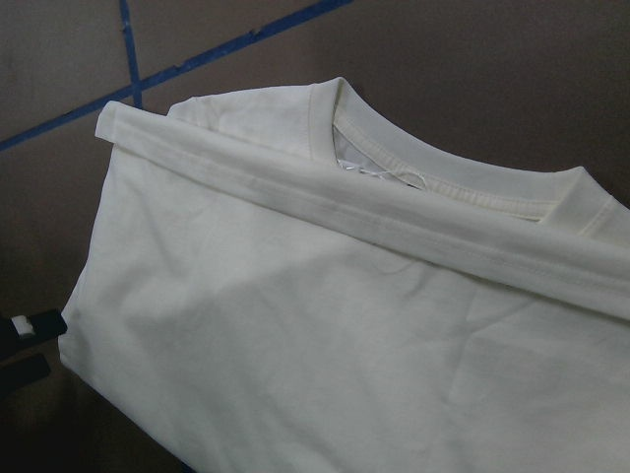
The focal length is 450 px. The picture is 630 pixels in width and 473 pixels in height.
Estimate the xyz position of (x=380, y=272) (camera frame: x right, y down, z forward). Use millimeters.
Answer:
(44, 26, 313)

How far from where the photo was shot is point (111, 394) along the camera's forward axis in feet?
1.358

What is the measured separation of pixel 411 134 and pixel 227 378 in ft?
0.769

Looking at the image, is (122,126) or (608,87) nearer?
(608,87)

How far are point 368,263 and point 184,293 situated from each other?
0.532 feet

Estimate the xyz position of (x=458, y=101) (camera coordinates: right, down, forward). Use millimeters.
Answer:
(91, -86, 292)

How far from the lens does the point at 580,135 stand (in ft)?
0.864

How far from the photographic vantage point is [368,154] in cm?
31.5

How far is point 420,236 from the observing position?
295 millimetres

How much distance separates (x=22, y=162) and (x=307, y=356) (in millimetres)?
371

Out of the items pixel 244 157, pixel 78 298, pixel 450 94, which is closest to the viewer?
pixel 450 94

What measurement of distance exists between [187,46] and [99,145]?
0.128 metres

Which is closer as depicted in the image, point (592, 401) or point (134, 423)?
point (592, 401)

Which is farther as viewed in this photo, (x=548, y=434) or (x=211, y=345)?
(x=211, y=345)

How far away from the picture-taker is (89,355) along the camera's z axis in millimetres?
428

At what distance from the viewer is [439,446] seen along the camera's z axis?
0.945 feet

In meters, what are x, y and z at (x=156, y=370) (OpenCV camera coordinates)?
(-0.138, 0.116, 0.392)

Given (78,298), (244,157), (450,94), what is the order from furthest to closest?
(78,298)
(244,157)
(450,94)

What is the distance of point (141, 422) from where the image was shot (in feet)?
1.302

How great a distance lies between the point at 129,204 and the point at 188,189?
2.68 inches

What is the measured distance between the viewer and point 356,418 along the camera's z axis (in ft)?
1.022

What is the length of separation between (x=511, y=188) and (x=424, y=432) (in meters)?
0.163

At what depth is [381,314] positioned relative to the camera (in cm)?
31.4
